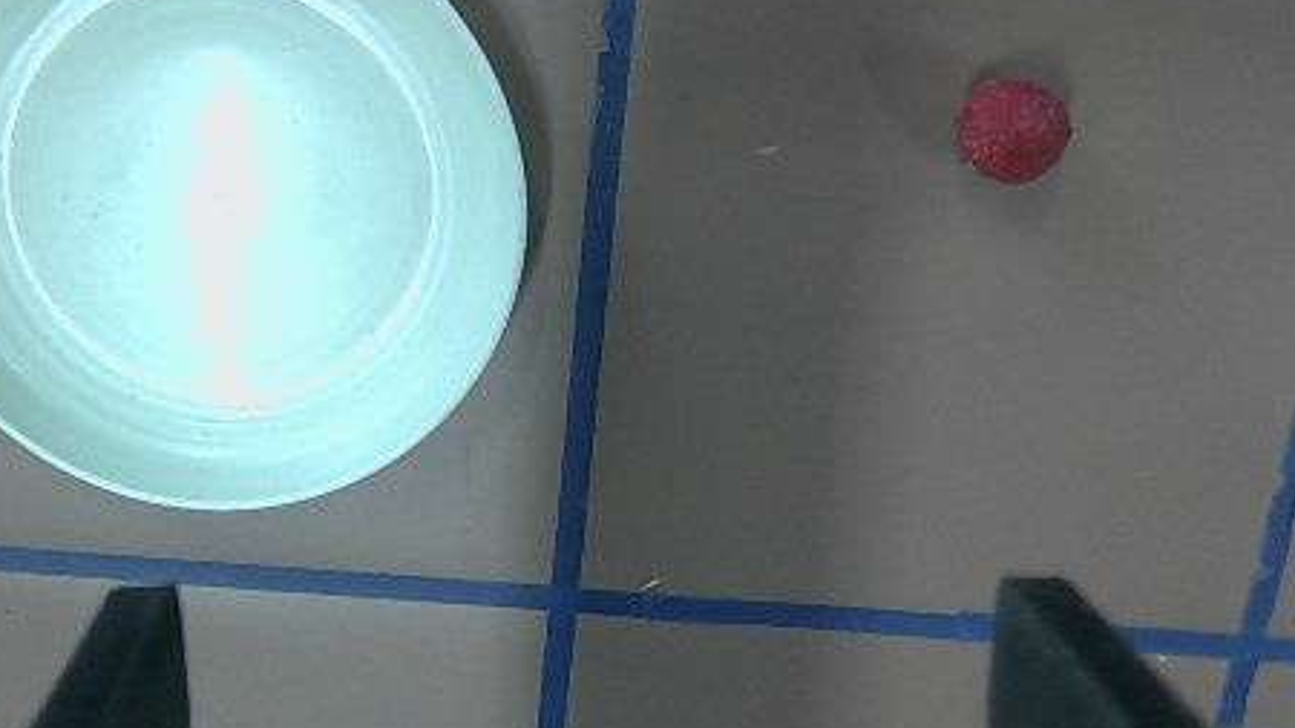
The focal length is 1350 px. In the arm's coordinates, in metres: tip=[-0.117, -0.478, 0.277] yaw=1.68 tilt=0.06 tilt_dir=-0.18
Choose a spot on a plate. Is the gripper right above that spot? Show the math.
Plate: pixel (200, 168)
Where the gripper would land: (559, 175)
Error right in the image ≈ -0.112 m
Error up in the image ≈ 0.005 m
Image right, in the arm's axes = (cos(yaw), sin(yaw)) = (cos(1.68), sin(1.68)) = (-0.109, 0.994)
Image up, in the arm's axes = (-sin(yaw), cos(yaw)) = (-0.994, -0.109)
Move = error right × image right + error up × image up = -0.112 × (-0.109, 0.994) + 0.005 × (-0.994, -0.109) = (0.007, -0.112) m
Target = tip + move = (-0.117, -0.478) + (0.007, -0.112) = (-0.110, -0.590) m
Distance to move = √(0.007² + (-0.112)²) = 0.112 m
Lined up (within 0.02 m)? 0.112 ≥ 0.02, so no
